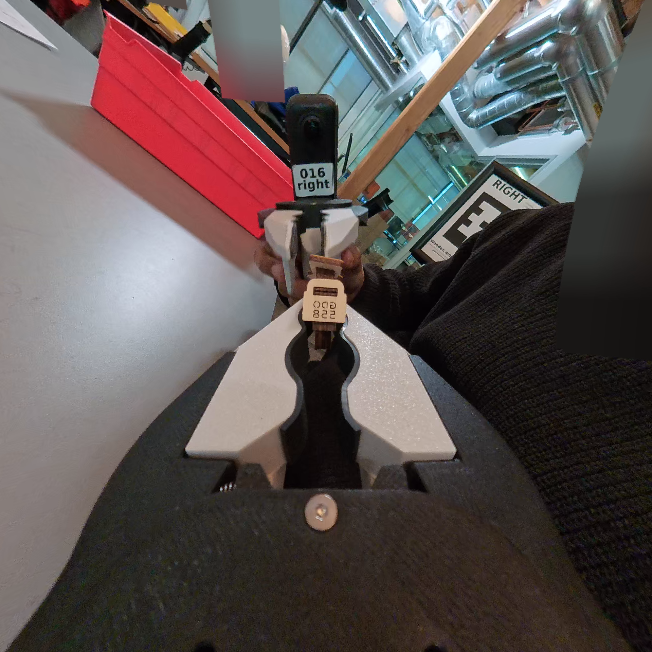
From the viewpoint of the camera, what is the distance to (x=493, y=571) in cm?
4.3

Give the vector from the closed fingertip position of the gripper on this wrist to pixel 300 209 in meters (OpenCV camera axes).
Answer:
(-0.023, -0.087, 0.086)

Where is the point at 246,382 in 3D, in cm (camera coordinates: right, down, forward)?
(-2.4, 1.7, 8.3)

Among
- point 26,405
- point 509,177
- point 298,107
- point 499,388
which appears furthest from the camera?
point 509,177

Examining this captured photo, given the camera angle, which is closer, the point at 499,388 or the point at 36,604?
the point at 36,604

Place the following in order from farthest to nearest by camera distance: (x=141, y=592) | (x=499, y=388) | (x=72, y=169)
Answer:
(x=72, y=169)
(x=499, y=388)
(x=141, y=592)

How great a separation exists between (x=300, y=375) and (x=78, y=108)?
1.397ft

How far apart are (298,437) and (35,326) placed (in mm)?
162

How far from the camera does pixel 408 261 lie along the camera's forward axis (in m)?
4.253

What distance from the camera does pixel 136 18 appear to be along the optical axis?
2.684m

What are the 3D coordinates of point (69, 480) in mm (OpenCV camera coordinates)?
(-106, 64, 113)

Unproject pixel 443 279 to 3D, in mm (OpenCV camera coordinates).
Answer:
(167, -66, 390)

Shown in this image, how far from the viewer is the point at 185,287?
248 mm

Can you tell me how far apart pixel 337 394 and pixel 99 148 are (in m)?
0.375

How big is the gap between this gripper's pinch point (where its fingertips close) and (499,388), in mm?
148

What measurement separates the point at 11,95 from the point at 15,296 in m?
0.269

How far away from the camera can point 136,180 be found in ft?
1.027

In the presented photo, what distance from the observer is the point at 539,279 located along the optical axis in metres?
0.239

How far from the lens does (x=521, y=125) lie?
127.38 inches

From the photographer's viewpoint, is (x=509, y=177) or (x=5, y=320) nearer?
(x=5, y=320)

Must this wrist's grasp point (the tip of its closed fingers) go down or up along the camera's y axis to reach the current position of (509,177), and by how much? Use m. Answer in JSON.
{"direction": "up", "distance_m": 0.379}

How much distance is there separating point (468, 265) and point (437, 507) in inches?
13.12

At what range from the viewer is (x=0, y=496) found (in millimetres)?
98

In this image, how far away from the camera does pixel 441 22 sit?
2903 mm

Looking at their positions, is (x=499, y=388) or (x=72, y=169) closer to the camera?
(x=499, y=388)

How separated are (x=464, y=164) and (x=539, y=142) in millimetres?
1721

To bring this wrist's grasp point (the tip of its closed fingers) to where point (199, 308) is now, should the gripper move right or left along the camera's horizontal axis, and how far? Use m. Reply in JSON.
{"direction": "left", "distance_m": 0.111}
